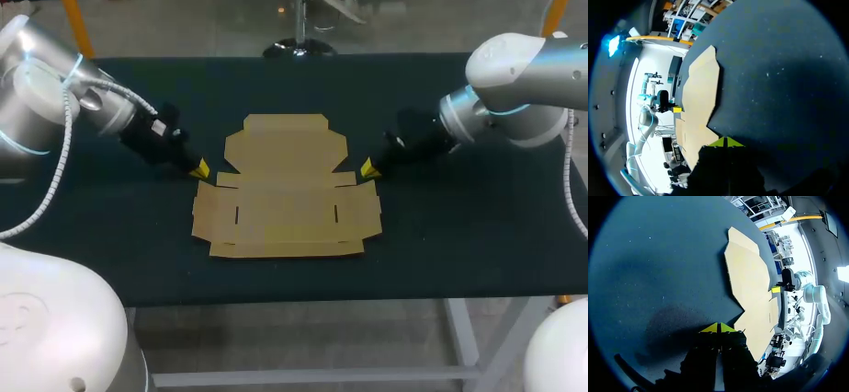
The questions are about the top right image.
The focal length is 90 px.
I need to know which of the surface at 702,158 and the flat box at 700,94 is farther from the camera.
The flat box at 700,94.

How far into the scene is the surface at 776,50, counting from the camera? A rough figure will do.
6 cm.

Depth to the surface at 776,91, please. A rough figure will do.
Its depth is about 7 cm.

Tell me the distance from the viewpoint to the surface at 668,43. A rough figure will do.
Somewhere near 210 cm.

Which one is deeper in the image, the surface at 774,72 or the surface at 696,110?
The surface at 696,110 lies farther out.

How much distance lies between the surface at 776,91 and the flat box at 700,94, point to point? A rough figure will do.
Roughly 16 cm in a straight line.

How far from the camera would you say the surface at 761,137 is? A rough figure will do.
The camera is 7 cm from the surface at 761,137.

